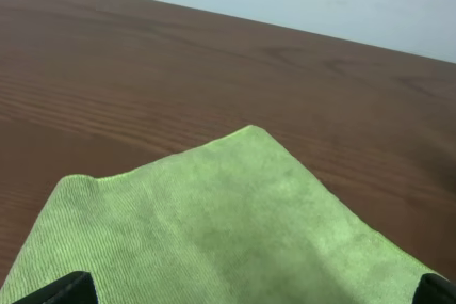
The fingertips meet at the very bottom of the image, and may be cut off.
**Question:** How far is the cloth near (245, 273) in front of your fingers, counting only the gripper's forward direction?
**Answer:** 12.0 cm.

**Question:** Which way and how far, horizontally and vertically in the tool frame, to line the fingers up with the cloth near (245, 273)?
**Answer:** 0.4 cm left and 10.5 cm down.

